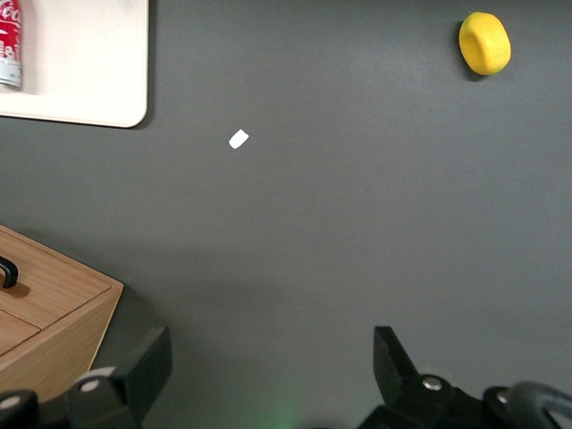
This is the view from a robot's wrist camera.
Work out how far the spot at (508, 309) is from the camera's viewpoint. 22.0in
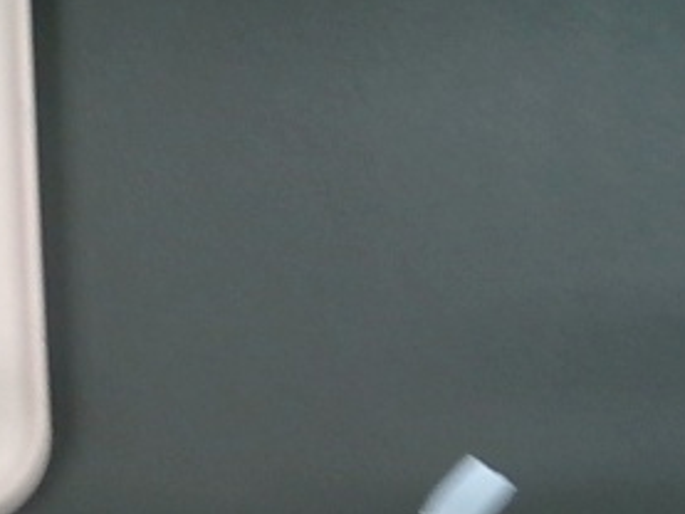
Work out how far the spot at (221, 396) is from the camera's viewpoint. 12.6in
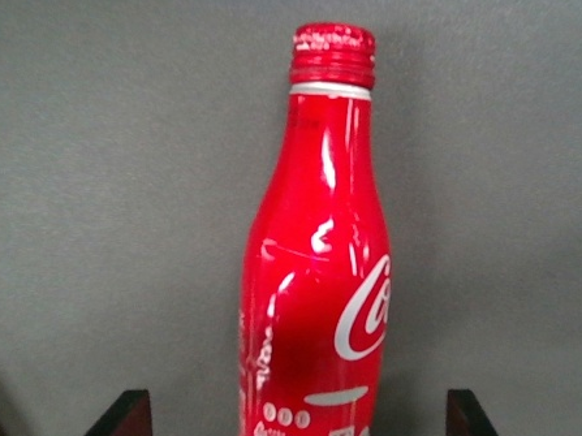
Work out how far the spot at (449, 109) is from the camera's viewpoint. 7.4in
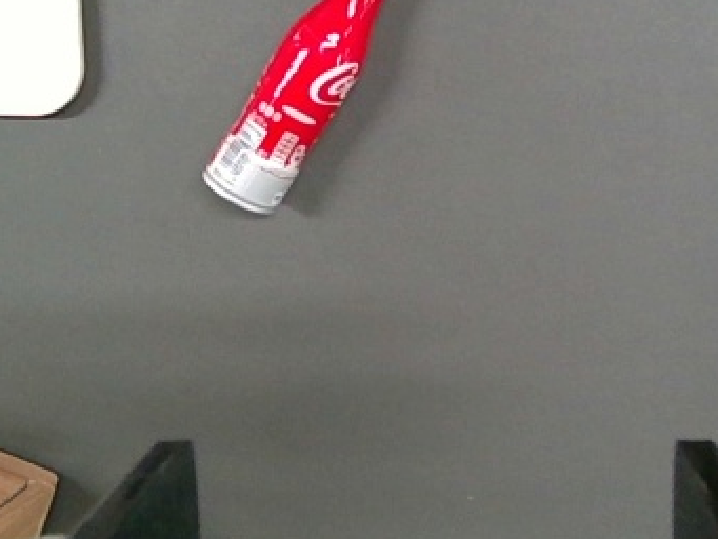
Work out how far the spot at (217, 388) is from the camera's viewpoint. 23.9in
